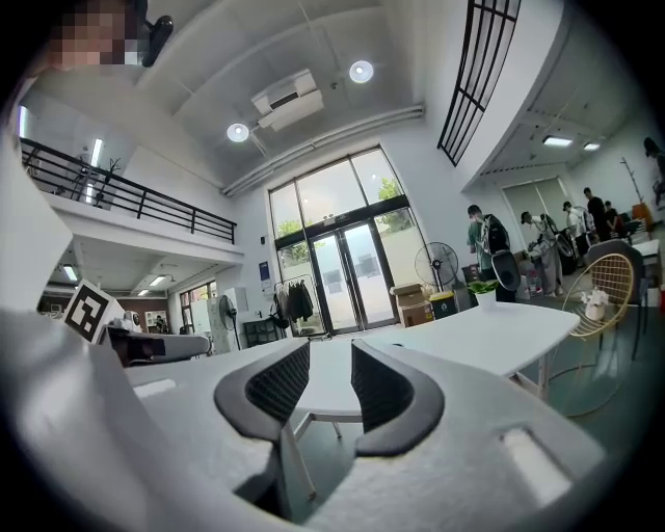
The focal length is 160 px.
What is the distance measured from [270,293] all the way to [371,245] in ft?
8.44

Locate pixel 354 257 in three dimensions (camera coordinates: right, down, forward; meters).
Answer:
(0.575, -0.121, 3.440)

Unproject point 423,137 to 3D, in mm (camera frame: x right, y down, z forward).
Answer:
(2307, -3052, 2888)

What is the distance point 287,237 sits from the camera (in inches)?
154.59

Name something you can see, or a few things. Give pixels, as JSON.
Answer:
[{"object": "table", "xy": [488, 327]}]

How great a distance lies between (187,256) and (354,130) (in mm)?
4798

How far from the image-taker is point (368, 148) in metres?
3.59

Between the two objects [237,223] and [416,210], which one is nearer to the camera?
[416,210]

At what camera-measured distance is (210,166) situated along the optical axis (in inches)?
138.40

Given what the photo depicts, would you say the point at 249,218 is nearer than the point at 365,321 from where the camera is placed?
No

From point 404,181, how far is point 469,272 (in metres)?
2.22

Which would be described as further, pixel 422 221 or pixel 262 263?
pixel 262 263

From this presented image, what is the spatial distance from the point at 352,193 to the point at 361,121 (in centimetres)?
183.5

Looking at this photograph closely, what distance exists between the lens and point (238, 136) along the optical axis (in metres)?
2.74

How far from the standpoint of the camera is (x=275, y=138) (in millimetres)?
3635

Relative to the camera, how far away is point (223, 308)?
3489 millimetres

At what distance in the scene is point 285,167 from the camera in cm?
390.6

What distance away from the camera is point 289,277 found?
3816 millimetres
